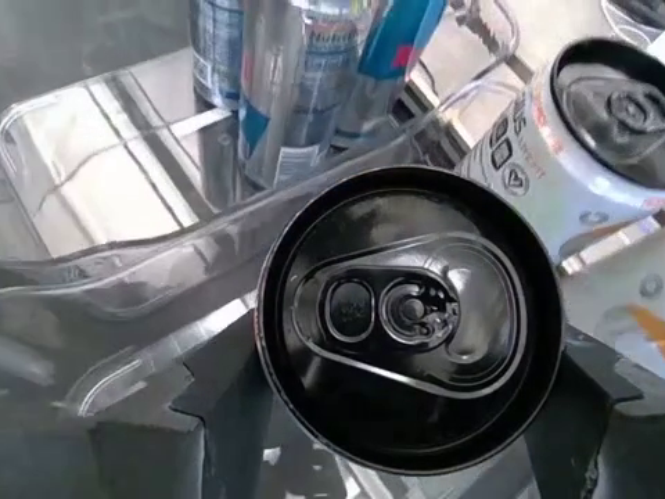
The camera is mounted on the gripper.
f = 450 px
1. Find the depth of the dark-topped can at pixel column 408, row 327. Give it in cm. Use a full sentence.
Measured from the camera, the dark-topped can at pixel column 408, row 327 is 8.3 cm away.
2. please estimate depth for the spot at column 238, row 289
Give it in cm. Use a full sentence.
The spot at column 238, row 289 sits 24.7 cm from the camera.
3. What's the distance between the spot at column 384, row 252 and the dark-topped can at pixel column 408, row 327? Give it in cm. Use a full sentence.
Measured point to point, the spot at column 384, row 252 and the dark-topped can at pixel column 408, row 327 are 1.5 cm apart.
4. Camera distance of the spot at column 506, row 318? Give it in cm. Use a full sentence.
The picture puts the spot at column 506, row 318 at a depth of 8.3 cm.
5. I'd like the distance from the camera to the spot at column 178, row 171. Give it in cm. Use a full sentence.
Looking through the camera, the spot at column 178, row 171 is about 26.8 cm away.
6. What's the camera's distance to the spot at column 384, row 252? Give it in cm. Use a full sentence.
Seen from the camera, the spot at column 384, row 252 lies at a depth of 8.7 cm.
